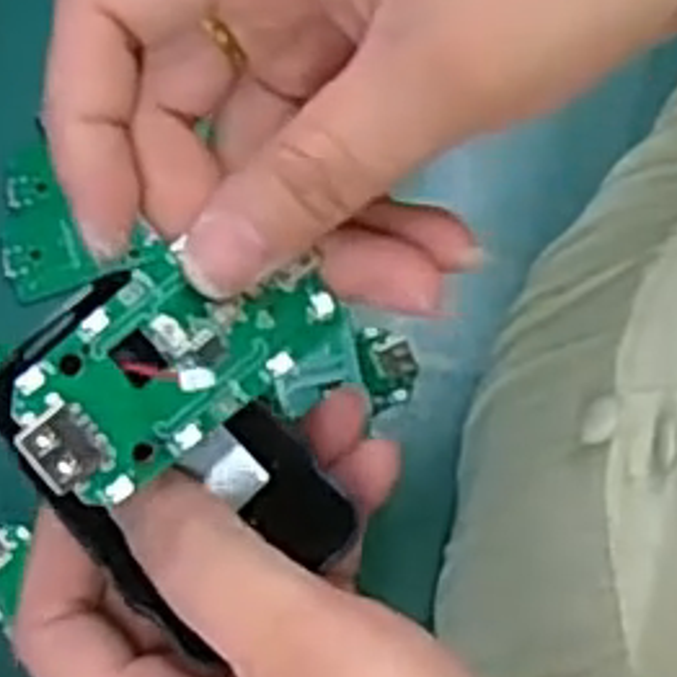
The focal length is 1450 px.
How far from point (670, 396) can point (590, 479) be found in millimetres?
27

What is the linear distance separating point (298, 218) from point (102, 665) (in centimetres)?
9.1

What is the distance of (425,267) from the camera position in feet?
0.879

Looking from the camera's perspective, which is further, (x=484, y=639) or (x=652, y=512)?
(x=484, y=639)

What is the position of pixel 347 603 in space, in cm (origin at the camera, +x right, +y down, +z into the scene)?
(0.1, 4.5, 24.8)

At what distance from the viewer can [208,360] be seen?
26.4 cm

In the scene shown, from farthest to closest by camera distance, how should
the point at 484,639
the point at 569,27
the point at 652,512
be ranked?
the point at 484,639
the point at 652,512
the point at 569,27

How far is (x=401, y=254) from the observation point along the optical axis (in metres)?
0.269

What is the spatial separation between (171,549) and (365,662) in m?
0.039

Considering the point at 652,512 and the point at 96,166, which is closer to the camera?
the point at 96,166

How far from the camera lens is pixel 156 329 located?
26.1cm

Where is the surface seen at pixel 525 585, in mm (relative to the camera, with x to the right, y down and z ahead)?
(45, 59, 355)

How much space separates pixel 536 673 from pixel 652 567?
4.9 centimetres

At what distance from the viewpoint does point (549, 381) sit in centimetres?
36.4

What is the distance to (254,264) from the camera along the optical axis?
0.258m

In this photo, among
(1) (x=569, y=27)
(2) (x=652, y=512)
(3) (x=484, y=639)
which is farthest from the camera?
(3) (x=484, y=639)

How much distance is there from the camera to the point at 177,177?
10.50 inches

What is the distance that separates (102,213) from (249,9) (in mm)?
44

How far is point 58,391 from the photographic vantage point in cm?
25.6

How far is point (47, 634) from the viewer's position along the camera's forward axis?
272 millimetres

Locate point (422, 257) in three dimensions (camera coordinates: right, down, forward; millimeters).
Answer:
(15, -15, 269)

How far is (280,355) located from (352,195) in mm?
34

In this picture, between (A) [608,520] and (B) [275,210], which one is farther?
(A) [608,520]
